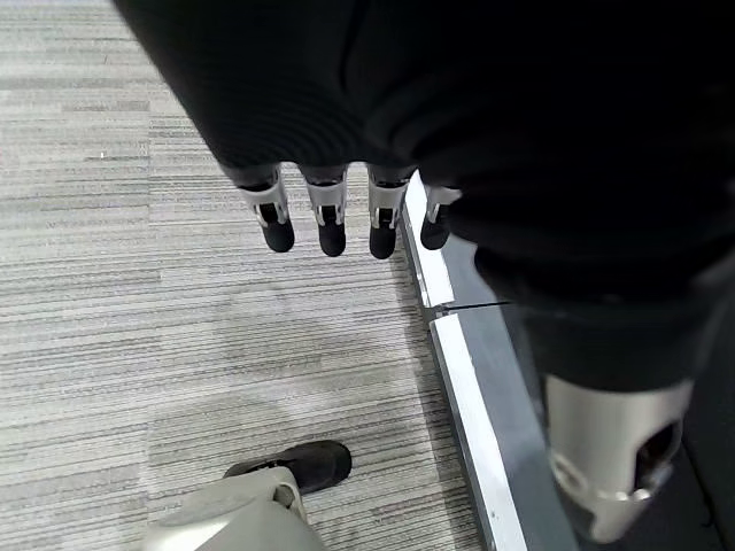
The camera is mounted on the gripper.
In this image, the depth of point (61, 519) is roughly 18 in.
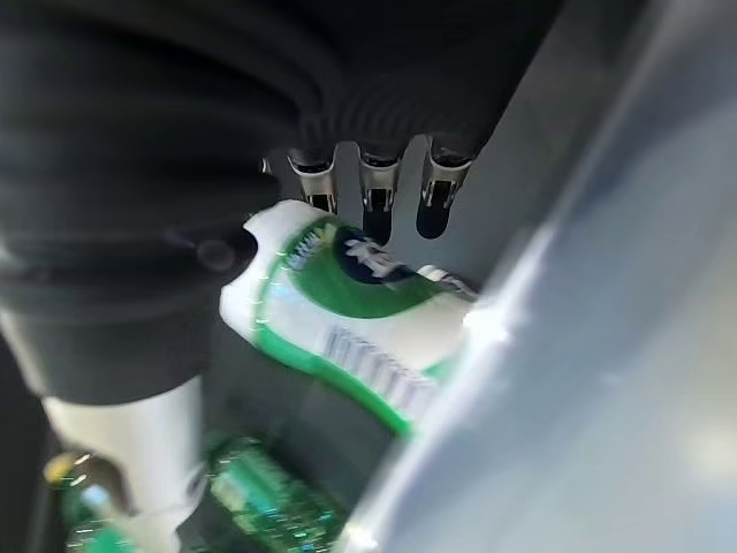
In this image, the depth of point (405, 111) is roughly 3 in.
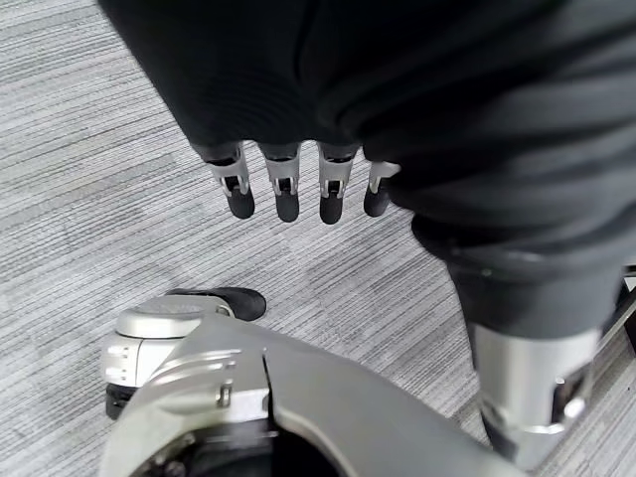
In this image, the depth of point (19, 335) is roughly 19 in.
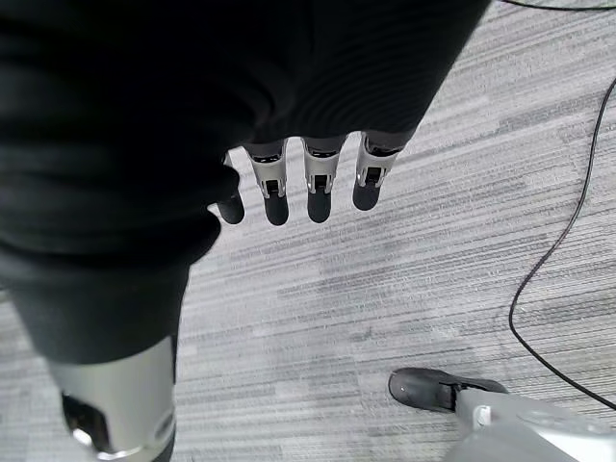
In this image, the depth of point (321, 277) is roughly 26 in.
